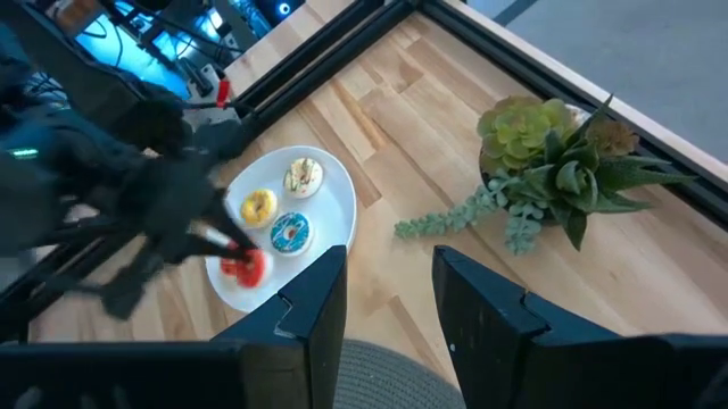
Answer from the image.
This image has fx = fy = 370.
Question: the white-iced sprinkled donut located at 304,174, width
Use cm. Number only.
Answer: 4.7

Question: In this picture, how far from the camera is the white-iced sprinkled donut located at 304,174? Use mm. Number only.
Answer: 418

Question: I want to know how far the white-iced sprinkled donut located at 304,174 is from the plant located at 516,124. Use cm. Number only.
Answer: 23.2

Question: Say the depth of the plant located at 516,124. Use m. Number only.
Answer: 0.274

